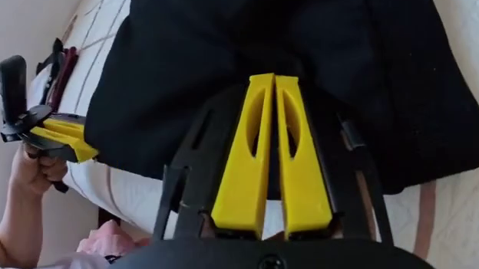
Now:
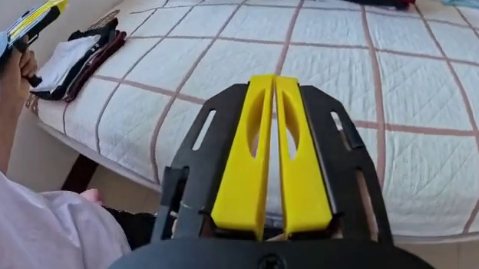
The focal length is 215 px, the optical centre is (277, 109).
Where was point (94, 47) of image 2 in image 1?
[48, 82]
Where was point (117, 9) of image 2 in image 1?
[75, 15]
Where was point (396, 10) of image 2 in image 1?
out of view
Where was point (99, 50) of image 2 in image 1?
[54, 82]
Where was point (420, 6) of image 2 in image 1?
out of view
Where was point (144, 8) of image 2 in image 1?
[94, 4]
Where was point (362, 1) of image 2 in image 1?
out of view
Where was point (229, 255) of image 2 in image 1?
on the gripper
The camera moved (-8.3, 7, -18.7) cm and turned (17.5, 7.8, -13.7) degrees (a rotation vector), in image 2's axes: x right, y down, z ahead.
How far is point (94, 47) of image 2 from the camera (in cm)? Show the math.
Same point in image 1: (48, 82)
Lens distortion: too large to triangulate
Depth ≈ 51.6 cm
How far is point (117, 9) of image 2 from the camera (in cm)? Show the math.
Same point in image 1: (75, 15)
Lens distortion: too large to triangulate
Depth ≈ 87.2 cm
